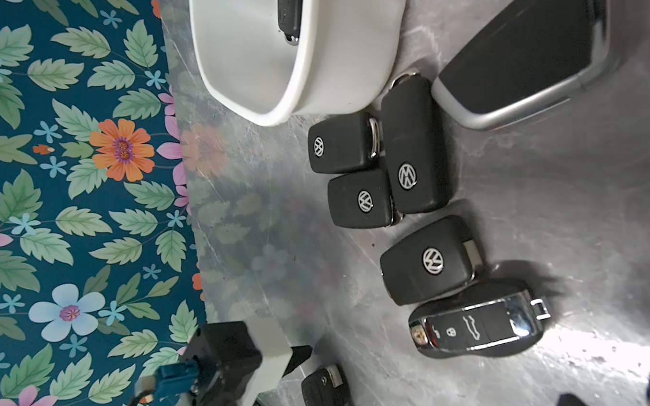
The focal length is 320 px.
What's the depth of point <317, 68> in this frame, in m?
0.148
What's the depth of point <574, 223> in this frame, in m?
0.109
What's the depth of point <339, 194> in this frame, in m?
0.208
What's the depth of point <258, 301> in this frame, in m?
0.396
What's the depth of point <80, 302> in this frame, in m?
0.641
